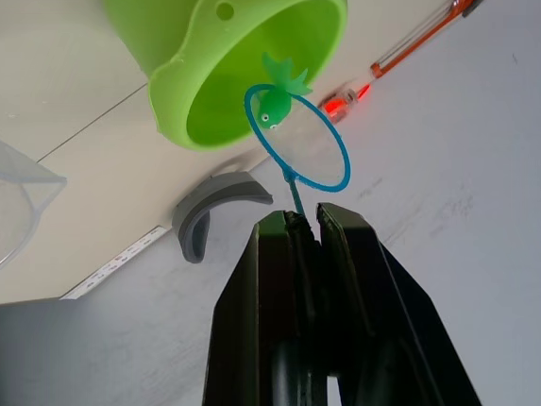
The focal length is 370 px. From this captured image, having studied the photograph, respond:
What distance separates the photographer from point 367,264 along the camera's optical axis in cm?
6.6

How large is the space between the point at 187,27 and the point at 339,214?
3.61 inches

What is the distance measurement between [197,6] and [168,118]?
5.0cm

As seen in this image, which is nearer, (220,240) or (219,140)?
(219,140)

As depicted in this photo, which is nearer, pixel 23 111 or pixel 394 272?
pixel 394 272

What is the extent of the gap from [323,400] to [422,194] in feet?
1.761

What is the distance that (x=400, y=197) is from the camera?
560 mm

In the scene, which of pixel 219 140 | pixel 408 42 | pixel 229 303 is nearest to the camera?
pixel 229 303

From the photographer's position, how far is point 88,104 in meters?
0.232

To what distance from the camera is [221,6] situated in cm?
11.9

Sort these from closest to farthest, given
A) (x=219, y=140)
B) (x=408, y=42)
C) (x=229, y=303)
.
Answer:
(x=229, y=303), (x=219, y=140), (x=408, y=42)

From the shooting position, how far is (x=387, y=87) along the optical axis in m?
0.579

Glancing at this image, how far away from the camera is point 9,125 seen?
203 mm

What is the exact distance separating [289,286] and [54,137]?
0.767 feet

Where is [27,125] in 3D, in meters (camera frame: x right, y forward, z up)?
(-0.143, 0.212, 0.046)

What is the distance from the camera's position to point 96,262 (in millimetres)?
531

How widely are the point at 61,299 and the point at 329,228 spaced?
0.696m

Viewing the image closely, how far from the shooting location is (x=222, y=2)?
0.119 meters

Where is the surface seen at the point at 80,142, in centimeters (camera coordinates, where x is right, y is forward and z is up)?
(-13.5, 25.9, 4.3)

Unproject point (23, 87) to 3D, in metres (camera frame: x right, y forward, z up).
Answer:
(-0.129, 0.188, 0.060)

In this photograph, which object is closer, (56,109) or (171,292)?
(56,109)

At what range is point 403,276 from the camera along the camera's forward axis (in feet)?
0.223

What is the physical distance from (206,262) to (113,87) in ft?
1.342
